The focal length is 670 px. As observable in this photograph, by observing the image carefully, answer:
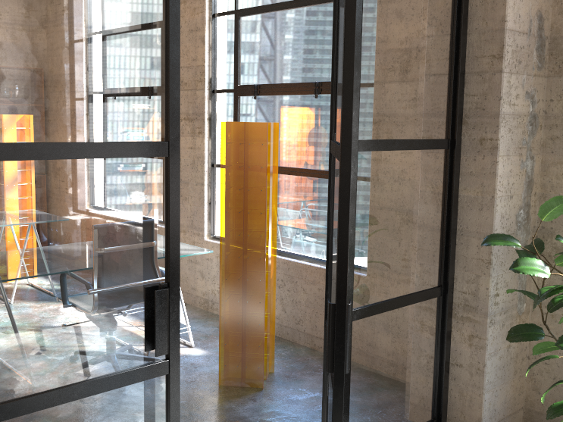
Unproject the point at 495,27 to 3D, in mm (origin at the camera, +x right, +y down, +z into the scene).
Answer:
(1025, -877, 3219)

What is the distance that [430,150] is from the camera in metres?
3.29

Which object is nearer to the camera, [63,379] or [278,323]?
[63,379]

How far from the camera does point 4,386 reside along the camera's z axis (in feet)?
6.40

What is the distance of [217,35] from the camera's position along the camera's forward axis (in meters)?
5.57

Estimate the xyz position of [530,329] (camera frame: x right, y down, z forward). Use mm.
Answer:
(1149, 545, 3113)

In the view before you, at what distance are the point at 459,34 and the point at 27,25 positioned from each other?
7.10ft

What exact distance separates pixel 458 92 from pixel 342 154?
5.10ft

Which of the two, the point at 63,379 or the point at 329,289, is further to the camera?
the point at 329,289

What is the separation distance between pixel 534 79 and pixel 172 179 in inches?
82.7

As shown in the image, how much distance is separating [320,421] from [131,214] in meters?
2.07

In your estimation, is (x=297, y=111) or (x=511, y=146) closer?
(x=511, y=146)

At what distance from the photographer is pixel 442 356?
3.53m

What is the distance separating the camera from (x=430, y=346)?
3477 mm

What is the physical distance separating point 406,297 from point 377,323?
0.22 meters

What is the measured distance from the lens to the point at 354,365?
3.06m

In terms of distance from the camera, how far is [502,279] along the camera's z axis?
3.42 m

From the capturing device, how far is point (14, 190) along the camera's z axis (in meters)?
1.91

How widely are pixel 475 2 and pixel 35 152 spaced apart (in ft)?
7.56

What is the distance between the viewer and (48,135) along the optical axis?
1957 mm

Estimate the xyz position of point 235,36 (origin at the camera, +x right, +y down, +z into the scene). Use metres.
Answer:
(-0.37, -1.40, 5.39)

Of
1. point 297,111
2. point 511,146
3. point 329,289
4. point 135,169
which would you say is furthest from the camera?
point 297,111

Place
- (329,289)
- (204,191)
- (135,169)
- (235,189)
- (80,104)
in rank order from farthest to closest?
(204,191)
(235,189)
(329,289)
(135,169)
(80,104)
